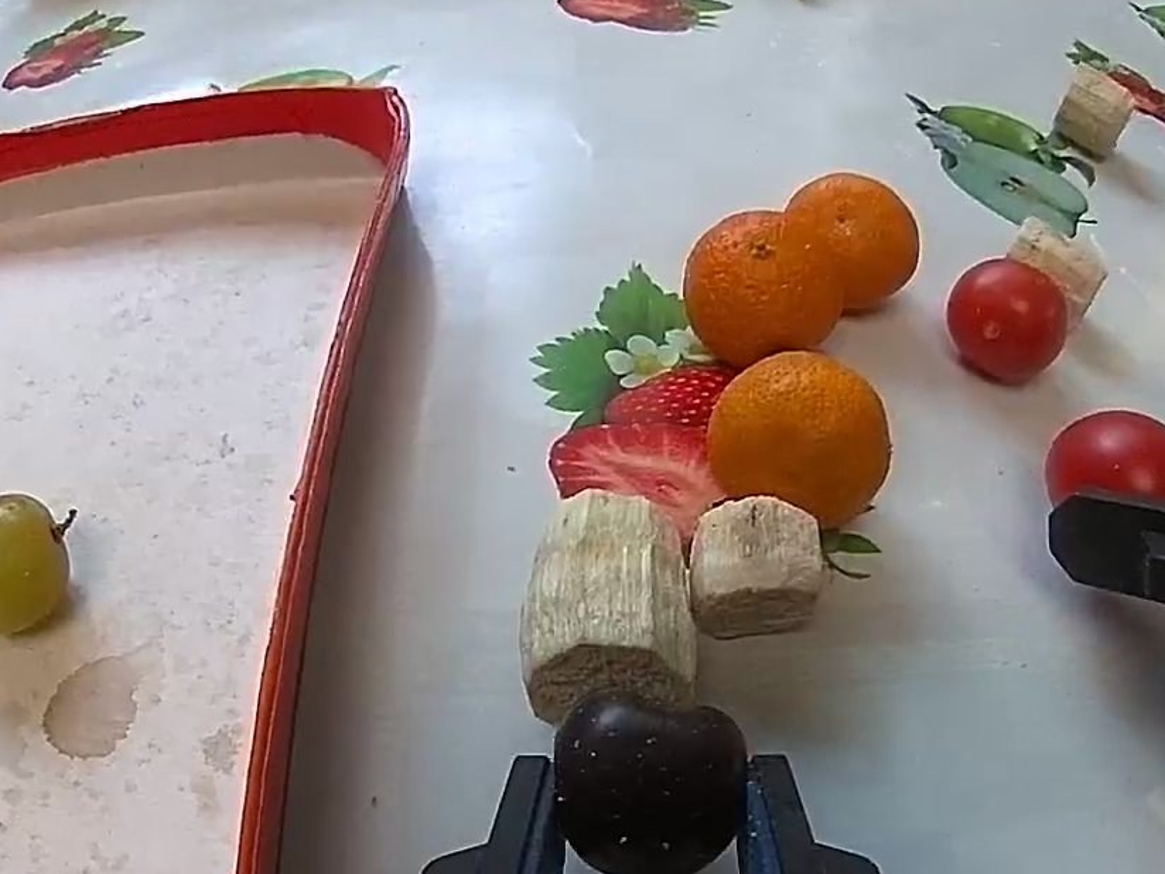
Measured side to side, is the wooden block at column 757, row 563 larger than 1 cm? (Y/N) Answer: Y
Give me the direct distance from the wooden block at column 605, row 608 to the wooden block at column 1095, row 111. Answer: 29.2 cm
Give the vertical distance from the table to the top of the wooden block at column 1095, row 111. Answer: 2.9 cm
